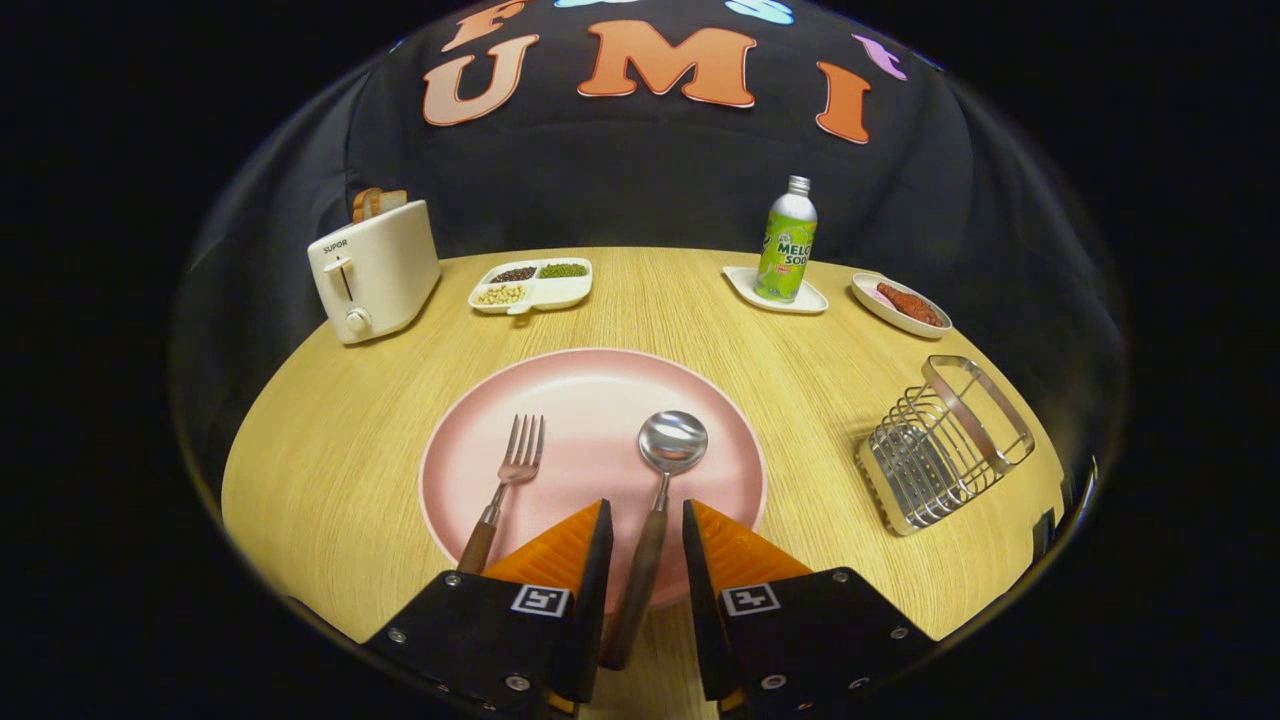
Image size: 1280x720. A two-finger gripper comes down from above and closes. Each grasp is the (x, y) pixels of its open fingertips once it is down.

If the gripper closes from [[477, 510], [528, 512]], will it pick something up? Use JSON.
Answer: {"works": true}

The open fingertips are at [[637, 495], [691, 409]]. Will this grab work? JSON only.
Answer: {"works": false, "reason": "slips"}

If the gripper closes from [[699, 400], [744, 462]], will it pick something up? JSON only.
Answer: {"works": false, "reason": "misses"}

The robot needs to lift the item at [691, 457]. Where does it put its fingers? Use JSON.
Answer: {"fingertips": [[646, 406], [693, 498]]}

